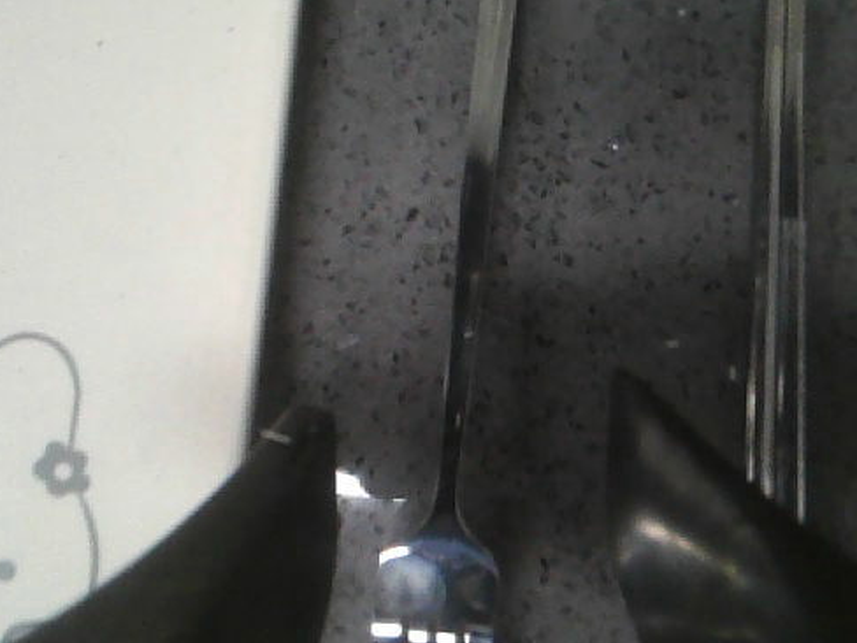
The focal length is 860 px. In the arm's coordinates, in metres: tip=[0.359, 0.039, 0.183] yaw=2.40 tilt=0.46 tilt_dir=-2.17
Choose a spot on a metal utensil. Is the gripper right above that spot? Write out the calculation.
Metal utensil: pixel (436, 592)
Where the gripper would land: (502, 411)
Error right in the image ≈ -0.014 m
Error up in the image ≈ -0.035 m
Image right, in the arm's axes = (cos(yaw), sin(yaw)) = (cos(2.40), sin(2.40)) = (-0.737, 0.675)
Image up, in the arm's axes = (-sin(yaw), cos(yaw)) = (-0.675, -0.737)
Move = error right × image right + error up × image up = -0.014 × (-0.737, 0.675) + (-0.035) × (-0.675, -0.737) = (0.034, 0.016) m
Target = tip + move = (0.359, 0.039) + (0.034, 0.016) = (0.393, 0.055) m
Distance to move = √(0.034² + 0.016²) = 0.038 m
Lined up (within 0.02 m)? 0.038 ≥ 0.02, so no
